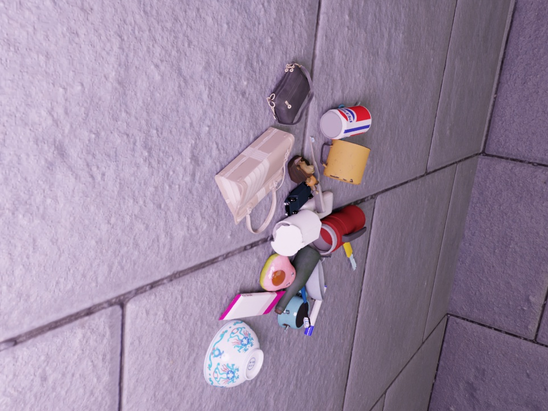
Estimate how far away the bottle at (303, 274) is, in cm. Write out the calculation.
Edges: (312, 247), (275, 312)
Actual span across the view ≈ 17.9 cm
Span in pixels = √((312 − 275)² + (312 − 247)²) = 75 px
Focal length ≈ 520 px
Depth = focal length × actual span ÷ span in pixels = 520 × 17.9 ÷ 75 = 124.1 cm
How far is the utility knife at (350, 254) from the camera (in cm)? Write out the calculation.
Edges: (345, 242), (356, 268)
Actual span across the view ≈ 8.4 cm
Span in pixels = √((356 − 345)² + (268 − 242)²) = 28 px
Depth = focal length × actual span ÷ span in pixels = 520 × 8.4 ÷ 28 = 156.0 cm
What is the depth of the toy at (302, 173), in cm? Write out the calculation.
Edges: (294, 156), (318, 190)
Actual span across the view ≈ 9.3 cm
Span in pixels = √((318 − 294)² + (190 − 156)²) = 42 px
Depth = focal length × actual span ÷ span in pixels = 520 × 9.3 ÷ 42 = 115.1 cm
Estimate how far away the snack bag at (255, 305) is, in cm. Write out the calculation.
Edges: (219, 318), (284, 291)
Actual span across the view ≈ 15.2 cm
Span in pixels = √((284 − 219)² + (318 − 291)²) = 70 px
Depth = focal length × actual span ÷ span in pixels = 520 × 15.2 ÷ 70 = 112.9 cm
